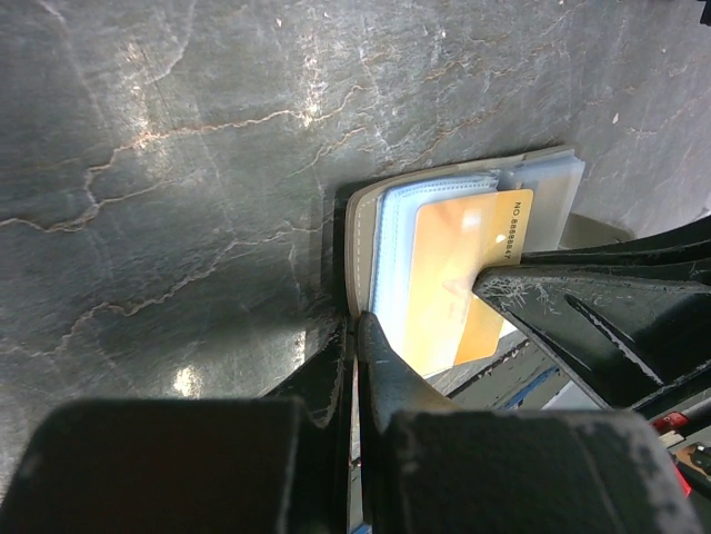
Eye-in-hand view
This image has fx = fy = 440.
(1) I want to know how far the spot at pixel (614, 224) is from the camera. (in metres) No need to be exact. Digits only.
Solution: 0.34
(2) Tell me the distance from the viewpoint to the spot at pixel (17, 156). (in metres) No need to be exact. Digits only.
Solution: 0.08
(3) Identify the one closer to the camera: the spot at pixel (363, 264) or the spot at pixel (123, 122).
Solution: spot at pixel (123, 122)
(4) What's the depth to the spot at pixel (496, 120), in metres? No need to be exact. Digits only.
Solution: 0.17
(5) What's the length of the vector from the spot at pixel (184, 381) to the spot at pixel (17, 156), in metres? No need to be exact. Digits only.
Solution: 0.07
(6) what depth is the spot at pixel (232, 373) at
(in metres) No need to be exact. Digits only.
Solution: 0.13
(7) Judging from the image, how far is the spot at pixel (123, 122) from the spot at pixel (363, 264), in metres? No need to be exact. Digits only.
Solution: 0.08
